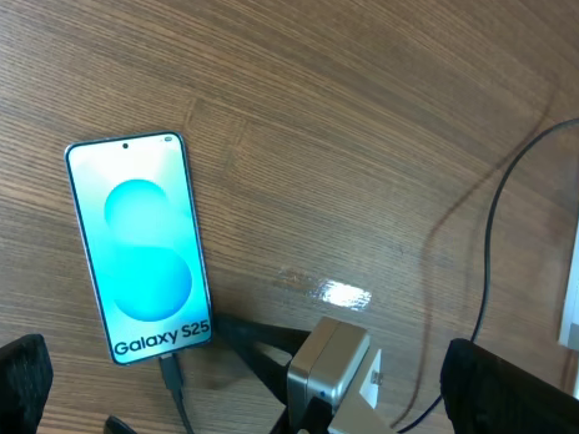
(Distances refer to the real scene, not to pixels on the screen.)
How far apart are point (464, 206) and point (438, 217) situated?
30mm

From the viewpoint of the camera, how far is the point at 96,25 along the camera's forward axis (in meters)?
0.23

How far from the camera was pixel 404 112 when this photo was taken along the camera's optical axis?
327 mm

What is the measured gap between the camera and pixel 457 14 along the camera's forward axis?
334 millimetres

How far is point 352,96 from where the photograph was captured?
1.003 ft

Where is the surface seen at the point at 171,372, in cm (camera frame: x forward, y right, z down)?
(27.5, -8.2, 10.8)

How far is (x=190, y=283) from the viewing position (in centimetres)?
26.6

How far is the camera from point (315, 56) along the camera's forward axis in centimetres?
28.8

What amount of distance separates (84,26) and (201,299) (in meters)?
0.18

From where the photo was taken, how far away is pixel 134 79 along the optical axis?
9.43 inches

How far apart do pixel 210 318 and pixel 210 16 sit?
0.20 meters

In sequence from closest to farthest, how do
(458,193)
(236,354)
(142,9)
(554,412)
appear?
(554,412) < (142,9) < (236,354) < (458,193)

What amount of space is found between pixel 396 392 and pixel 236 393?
0.15 meters

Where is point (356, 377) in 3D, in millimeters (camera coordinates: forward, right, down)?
(179, 29, 70)

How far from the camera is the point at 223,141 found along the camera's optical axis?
0.27 meters

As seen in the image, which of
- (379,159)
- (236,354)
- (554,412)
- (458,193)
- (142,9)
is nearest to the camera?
(554,412)

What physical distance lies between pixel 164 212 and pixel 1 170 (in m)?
0.10

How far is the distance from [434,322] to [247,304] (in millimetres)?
185

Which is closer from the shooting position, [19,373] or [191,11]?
[19,373]

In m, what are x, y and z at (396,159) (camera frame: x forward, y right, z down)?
(0.331, 0.084, -0.046)

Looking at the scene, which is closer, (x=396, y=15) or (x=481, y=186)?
(x=396, y=15)

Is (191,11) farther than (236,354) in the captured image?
No

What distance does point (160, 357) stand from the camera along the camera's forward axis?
0.27m
